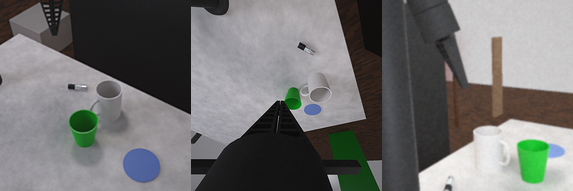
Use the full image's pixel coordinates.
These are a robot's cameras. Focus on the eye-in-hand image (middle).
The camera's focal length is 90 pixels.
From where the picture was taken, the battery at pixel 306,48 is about 32 centimeters away.
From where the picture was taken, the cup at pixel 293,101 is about 47 centimeters away.
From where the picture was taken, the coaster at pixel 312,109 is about 55 centimeters away.
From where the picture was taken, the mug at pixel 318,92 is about 41 centimeters away.
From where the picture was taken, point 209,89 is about 54 centimeters away.
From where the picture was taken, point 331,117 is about 58 centimeters away.
